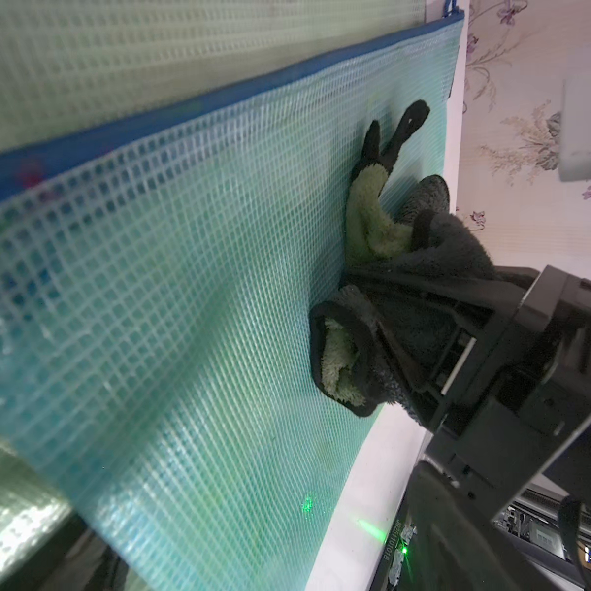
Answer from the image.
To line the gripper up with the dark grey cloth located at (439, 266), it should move 3in to the right and 1in up.
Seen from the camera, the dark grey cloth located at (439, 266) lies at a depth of 6in.
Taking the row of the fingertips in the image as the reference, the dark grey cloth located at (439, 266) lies above it.
